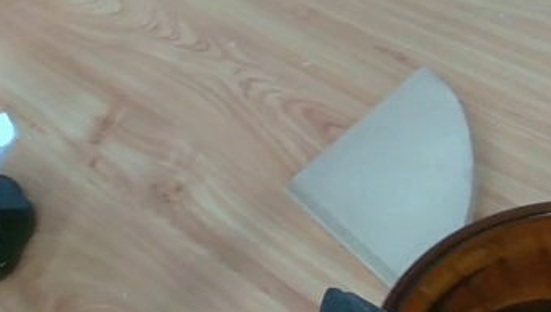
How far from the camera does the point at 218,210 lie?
468 millimetres

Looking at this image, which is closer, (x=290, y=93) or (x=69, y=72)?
(x=290, y=93)

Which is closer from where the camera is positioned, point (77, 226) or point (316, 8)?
point (77, 226)

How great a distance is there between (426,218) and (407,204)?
0.58 inches

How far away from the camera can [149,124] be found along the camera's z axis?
0.521m

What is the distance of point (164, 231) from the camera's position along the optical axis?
0.469 m

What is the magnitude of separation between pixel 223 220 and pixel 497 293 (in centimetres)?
26.6

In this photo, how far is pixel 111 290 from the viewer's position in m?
0.454

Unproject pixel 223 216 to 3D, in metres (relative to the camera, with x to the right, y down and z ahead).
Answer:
(-0.036, 0.041, 0.466)

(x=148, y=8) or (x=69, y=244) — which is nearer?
(x=69, y=244)

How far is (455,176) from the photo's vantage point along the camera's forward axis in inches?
16.60

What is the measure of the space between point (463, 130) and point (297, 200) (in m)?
0.106

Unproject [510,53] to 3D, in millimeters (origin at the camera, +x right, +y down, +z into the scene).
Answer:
(143, -63, 483)

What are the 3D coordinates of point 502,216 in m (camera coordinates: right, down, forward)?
(0.061, 0.017, 0.206)

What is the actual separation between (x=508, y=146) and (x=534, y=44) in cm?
7.6

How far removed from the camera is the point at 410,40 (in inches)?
19.94

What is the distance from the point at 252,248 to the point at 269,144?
0.258 ft

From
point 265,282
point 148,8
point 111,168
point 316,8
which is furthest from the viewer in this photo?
point 148,8

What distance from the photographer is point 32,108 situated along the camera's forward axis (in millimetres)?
560

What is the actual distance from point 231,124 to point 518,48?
18.7 centimetres

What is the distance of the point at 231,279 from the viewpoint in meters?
0.440

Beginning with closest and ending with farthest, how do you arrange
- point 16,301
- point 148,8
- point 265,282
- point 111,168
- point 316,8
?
point 265,282 → point 16,301 → point 111,168 → point 316,8 → point 148,8

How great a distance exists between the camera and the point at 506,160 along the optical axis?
1.461ft
